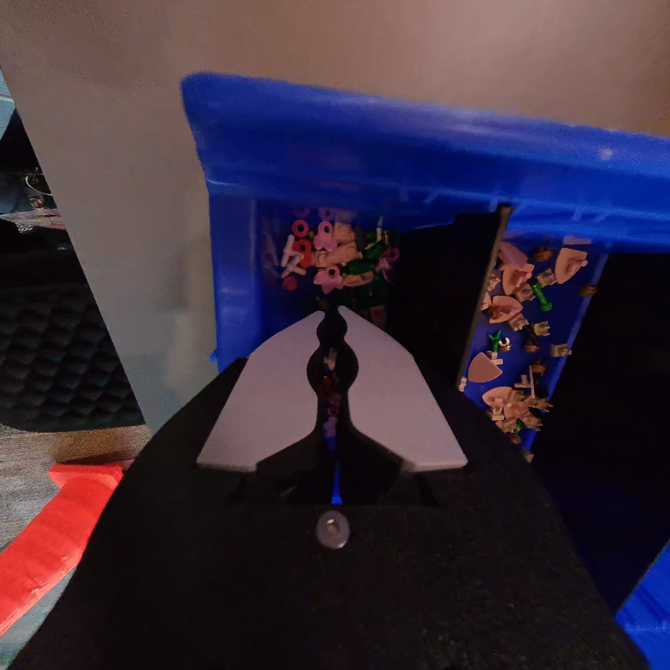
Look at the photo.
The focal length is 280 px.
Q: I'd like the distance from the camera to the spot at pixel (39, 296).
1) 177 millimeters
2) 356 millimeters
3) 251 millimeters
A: 1) 177 millimeters
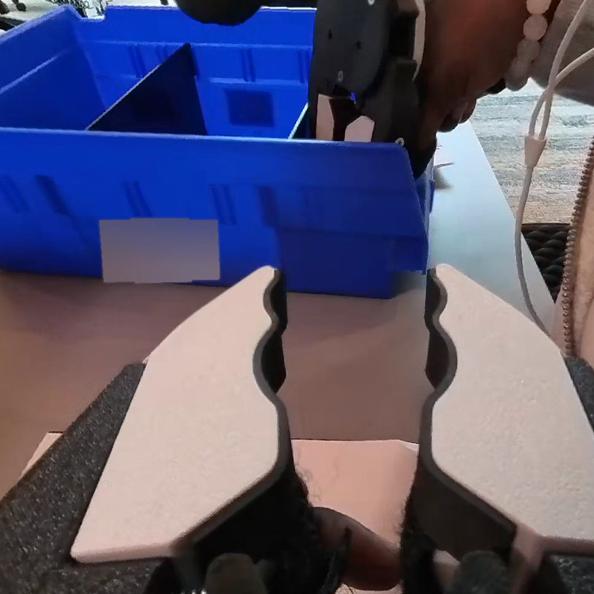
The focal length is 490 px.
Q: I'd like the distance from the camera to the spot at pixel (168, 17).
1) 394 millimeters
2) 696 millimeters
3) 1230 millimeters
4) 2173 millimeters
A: 1) 394 millimeters
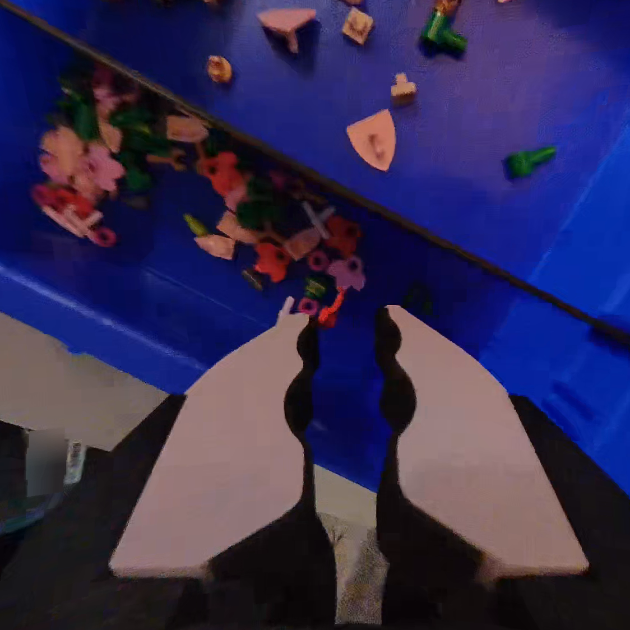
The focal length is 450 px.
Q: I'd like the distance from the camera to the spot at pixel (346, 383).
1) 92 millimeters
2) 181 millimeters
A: 2) 181 millimeters
